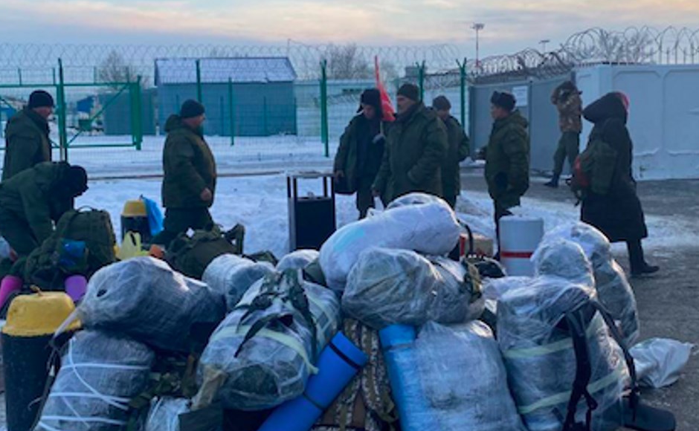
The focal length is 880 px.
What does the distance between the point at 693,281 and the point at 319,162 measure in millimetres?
12032

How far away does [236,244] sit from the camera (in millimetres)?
6902

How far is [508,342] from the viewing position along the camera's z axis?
4077 mm

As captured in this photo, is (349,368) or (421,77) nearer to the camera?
(349,368)

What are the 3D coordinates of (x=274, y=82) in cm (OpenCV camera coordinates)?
(-298, -529, 3502)

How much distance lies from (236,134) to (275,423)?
2830 centimetres

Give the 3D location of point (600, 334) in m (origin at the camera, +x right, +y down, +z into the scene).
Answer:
(1.13, 0.54, 4.02)

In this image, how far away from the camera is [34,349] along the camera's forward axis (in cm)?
431

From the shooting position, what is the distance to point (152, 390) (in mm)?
3962

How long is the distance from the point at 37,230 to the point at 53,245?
1.67ft

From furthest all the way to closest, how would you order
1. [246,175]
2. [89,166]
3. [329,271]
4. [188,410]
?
[89,166] > [246,175] > [329,271] > [188,410]

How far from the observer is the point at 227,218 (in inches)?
416

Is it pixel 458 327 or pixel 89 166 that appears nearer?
pixel 458 327

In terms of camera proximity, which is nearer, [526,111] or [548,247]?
[548,247]

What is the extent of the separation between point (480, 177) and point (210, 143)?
11270 mm

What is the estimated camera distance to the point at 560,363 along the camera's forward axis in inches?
156

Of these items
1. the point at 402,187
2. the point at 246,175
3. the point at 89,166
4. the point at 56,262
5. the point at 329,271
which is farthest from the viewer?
the point at 89,166

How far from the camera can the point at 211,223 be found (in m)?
7.64

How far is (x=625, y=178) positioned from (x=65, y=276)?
4.94 meters

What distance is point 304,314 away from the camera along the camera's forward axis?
396cm

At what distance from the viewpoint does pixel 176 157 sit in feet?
24.1

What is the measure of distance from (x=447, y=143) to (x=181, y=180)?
7.52ft

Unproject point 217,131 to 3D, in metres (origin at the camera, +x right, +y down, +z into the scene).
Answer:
(-5.09, -3.26, 33.90)
